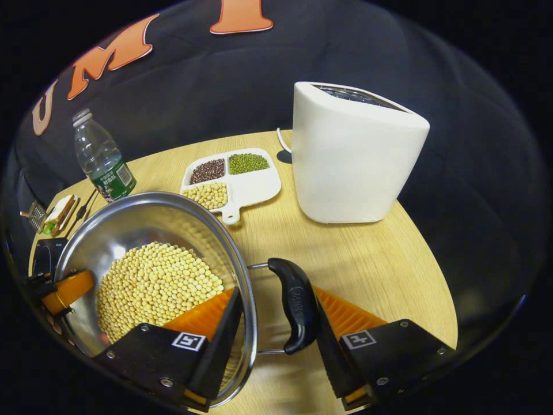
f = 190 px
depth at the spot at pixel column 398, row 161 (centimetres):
16.7
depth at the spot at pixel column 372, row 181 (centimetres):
19.2
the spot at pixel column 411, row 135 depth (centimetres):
13.8
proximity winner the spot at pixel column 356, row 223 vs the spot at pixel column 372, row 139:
spot at pixel column 372, row 139
